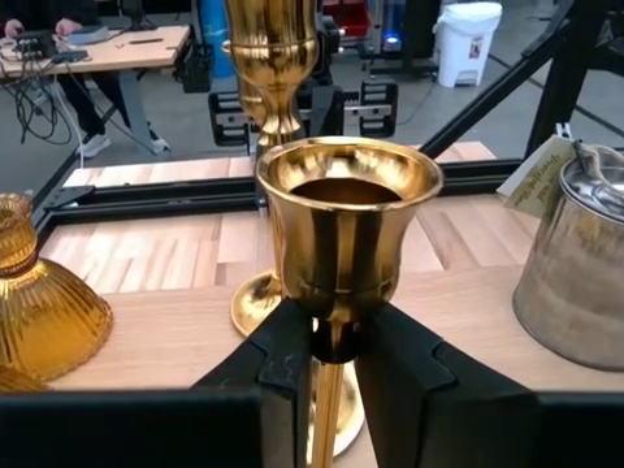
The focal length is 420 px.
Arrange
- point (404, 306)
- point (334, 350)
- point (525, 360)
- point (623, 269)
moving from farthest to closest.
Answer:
point (404, 306), point (525, 360), point (623, 269), point (334, 350)

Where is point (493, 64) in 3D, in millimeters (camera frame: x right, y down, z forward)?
(1579, -1483, 3737)

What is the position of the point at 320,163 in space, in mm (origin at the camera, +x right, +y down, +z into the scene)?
(2, -17, 100)

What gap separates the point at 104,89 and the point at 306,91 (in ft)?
7.668

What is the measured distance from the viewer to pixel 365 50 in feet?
13.715

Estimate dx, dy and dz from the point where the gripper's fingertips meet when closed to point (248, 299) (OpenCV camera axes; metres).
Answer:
(-0.046, 0.022, 0.156)

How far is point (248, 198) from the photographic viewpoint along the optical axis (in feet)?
2.077

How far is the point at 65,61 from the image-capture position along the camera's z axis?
1843 mm

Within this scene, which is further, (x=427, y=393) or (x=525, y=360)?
(x=525, y=360)

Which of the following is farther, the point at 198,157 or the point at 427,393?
the point at 198,157

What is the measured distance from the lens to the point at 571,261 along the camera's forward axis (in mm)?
212

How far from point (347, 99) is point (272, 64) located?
25.7 centimetres

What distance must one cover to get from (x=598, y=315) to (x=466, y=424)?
20.5cm

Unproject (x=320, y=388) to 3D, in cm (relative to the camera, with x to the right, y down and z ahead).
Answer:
(0.2, 3.7, 10.1)

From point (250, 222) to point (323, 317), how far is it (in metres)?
0.526

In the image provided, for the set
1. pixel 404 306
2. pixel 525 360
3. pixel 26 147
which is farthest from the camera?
pixel 26 147

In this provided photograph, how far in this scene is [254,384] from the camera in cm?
6.0

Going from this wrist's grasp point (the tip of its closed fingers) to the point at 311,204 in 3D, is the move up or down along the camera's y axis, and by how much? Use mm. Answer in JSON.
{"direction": "up", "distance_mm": 25}

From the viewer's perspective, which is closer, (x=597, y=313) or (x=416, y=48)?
(x=597, y=313)

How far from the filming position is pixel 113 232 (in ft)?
1.943

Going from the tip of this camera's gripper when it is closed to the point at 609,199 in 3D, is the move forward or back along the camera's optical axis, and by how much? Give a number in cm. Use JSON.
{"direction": "forward", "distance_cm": 9.1}

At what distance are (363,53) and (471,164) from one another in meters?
3.795

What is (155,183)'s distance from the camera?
66.6 centimetres

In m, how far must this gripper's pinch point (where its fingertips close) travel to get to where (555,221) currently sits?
0.164

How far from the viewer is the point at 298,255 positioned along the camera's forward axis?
0.082m

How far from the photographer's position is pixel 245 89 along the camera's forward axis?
0.187 meters

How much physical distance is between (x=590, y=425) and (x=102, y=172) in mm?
828
